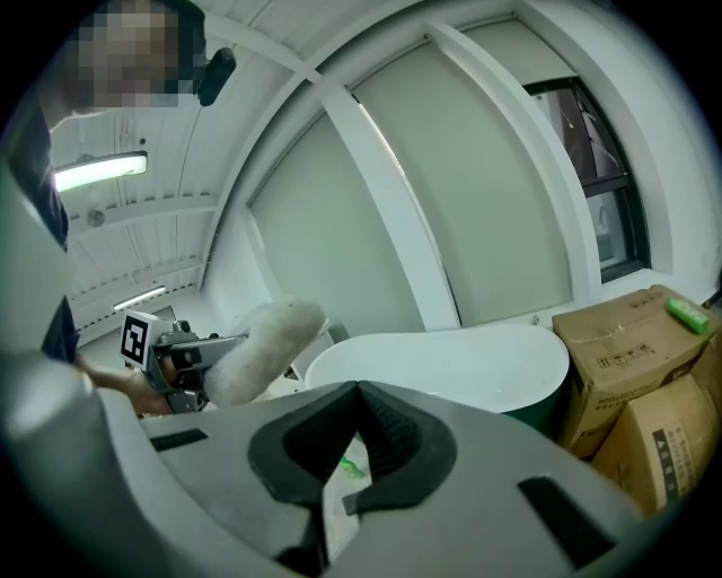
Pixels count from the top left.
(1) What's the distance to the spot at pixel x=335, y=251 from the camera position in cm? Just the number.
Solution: 140.1
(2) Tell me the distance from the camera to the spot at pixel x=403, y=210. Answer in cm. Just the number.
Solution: 92.7
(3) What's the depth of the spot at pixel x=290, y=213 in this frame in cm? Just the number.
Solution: 153.3
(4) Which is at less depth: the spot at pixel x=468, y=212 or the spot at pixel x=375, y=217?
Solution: spot at pixel x=468, y=212
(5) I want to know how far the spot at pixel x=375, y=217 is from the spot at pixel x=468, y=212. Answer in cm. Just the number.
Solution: 61.7
